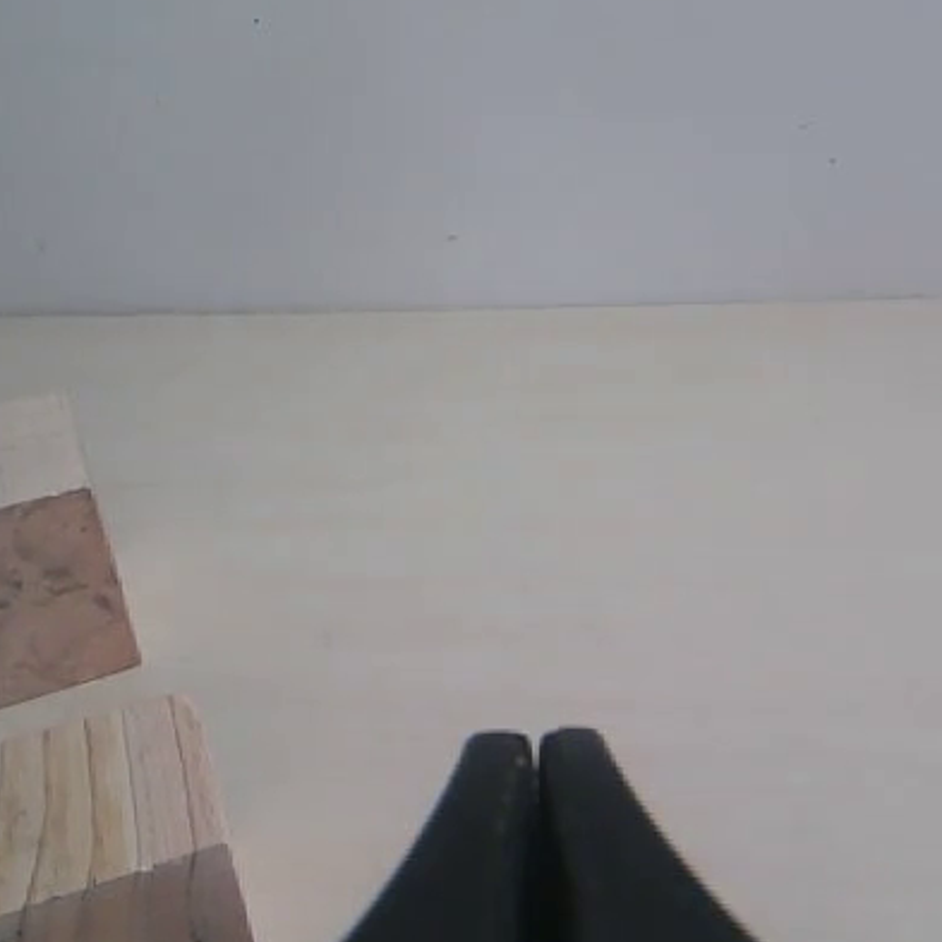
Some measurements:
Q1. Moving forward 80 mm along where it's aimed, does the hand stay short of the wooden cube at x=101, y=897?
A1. yes

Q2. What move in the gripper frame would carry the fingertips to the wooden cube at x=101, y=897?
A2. It's 0.096 m to the left, 0.110 m down and 0.125 m forward.

